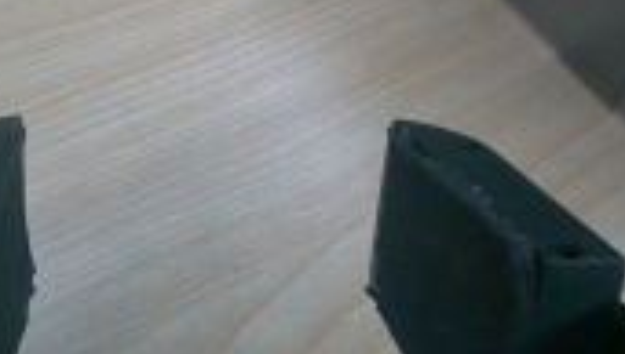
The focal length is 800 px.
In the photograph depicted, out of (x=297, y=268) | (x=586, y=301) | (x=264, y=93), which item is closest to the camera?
(x=586, y=301)

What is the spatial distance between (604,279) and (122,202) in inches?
5.00

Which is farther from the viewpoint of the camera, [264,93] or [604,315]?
[264,93]

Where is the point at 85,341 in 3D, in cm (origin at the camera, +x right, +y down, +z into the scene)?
(-4.9, 3.6, 16.8)

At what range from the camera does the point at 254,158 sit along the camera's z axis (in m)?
0.199

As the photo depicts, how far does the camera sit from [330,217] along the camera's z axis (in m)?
0.195

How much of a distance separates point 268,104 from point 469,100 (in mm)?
53

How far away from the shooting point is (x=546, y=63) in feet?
0.760

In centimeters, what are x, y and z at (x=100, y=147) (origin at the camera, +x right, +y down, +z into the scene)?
(-5.2, -0.7, 19.1)

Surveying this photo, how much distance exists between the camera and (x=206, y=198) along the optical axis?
0.626 feet

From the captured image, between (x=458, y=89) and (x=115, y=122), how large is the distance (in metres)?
0.091

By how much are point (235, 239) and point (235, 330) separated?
0.87 inches

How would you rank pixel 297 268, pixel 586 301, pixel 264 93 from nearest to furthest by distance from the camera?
pixel 586 301, pixel 297 268, pixel 264 93

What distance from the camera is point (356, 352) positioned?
0.593 feet

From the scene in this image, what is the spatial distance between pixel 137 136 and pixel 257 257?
0.140ft

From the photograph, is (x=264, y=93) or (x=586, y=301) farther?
(x=264, y=93)

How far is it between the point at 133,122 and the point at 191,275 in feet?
0.142

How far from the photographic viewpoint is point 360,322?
18.4cm

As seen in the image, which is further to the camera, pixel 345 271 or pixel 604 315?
pixel 345 271

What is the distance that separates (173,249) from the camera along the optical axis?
0.183m

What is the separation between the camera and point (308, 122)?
20.7 cm

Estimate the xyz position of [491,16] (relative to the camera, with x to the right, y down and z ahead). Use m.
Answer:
(0.048, -0.045, 0.236)

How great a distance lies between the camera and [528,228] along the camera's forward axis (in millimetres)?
83
